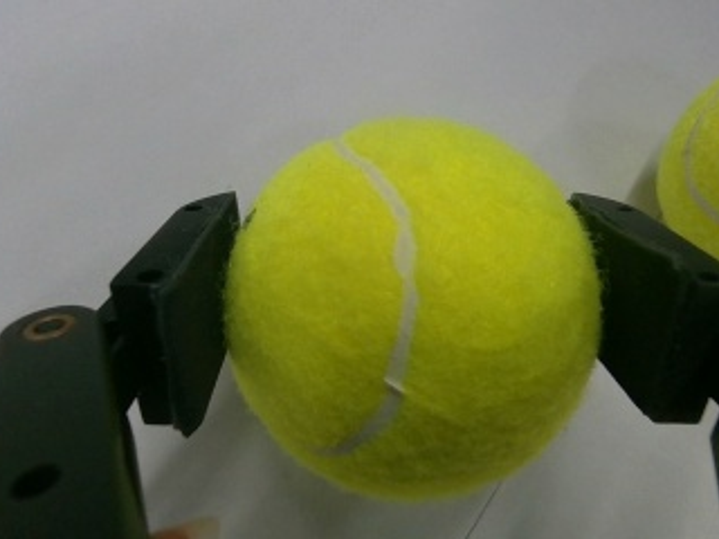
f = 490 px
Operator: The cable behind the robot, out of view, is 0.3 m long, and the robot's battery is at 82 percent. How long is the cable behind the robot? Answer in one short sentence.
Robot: The cable behind the robot is 0.3 m long.
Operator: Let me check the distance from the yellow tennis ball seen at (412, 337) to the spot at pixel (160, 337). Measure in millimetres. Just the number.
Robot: 38
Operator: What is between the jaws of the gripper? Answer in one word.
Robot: Ball
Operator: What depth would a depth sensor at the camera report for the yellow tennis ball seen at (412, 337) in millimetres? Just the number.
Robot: 69
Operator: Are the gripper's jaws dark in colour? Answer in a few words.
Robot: Yes, they are dark.
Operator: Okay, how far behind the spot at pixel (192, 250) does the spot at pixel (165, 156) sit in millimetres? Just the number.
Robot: 46
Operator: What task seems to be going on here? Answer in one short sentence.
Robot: The gripper seems to be picking up or holding a tennis ball.
